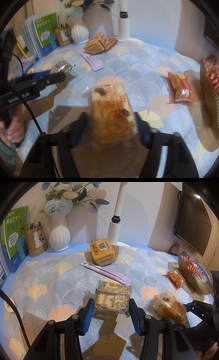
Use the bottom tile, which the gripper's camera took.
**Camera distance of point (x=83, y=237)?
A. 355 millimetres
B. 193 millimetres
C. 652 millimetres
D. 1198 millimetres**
A. 355 millimetres

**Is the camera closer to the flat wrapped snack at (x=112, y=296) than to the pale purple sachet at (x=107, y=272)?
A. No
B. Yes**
B. Yes

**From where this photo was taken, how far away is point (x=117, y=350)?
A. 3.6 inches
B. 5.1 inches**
A. 3.6 inches

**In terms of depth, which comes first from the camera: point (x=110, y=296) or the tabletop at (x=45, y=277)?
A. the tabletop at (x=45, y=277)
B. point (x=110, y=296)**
B. point (x=110, y=296)

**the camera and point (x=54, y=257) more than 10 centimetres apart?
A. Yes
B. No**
A. Yes

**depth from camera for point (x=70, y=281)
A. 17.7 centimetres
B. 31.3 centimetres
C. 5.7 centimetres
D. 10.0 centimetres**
A. 17.7 centimetres

